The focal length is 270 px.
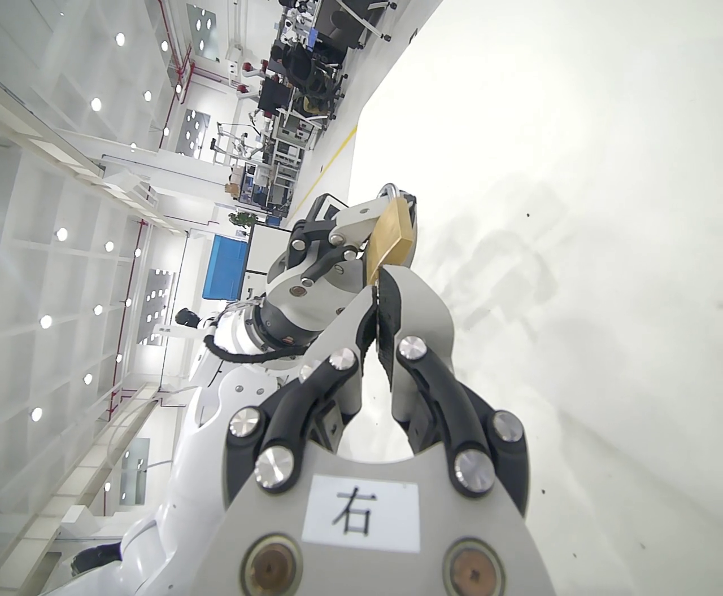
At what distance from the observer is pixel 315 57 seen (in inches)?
148.11

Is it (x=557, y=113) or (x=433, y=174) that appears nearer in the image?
(x=557, y=113)

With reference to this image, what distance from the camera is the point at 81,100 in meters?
3.137

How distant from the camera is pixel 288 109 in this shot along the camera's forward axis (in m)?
4.157

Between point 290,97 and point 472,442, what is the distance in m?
5.029

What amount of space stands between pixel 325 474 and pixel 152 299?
21.670 feet

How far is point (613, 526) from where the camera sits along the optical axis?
11.9 cm

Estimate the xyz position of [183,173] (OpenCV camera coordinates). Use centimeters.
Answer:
(-283.5, -171.5, 418.6)

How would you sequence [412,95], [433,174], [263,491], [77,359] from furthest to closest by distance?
[77,359] > [412,95] > [433,174] > [263,491]

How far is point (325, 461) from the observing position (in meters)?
0.063

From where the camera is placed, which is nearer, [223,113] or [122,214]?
[122,214]

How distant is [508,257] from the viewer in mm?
202

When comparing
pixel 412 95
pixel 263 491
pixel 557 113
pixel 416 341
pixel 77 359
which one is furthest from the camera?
pixel 77 359

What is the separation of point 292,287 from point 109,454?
6405 millimetres

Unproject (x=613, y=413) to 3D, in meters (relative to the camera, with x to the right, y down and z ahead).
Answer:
(0.127, 0.067, 0.129)

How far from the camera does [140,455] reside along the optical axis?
14.942 ft

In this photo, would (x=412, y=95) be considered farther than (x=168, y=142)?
No

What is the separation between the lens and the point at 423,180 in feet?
1.048

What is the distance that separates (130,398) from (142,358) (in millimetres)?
787

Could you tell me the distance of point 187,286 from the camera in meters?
5.454

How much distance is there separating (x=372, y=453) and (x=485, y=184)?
0.343 m

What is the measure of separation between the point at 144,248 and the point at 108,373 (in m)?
2.474

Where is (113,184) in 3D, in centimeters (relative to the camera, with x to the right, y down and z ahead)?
(-361.8, -139.8, 370.7)
